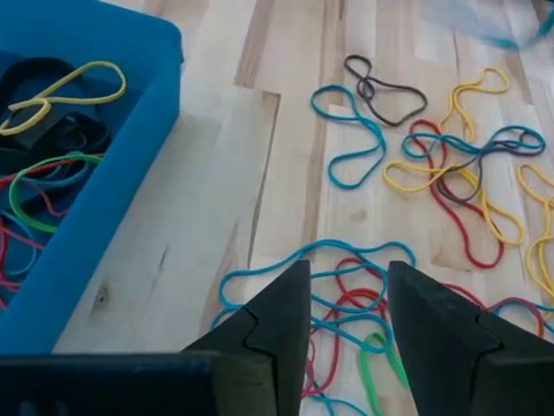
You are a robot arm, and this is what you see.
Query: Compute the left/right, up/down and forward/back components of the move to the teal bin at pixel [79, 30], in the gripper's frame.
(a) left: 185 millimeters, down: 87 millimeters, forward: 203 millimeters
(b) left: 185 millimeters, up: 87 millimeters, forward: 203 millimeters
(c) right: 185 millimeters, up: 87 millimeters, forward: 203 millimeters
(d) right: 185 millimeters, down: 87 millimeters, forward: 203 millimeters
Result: b
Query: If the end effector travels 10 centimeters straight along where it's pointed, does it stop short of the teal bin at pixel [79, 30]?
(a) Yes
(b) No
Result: a
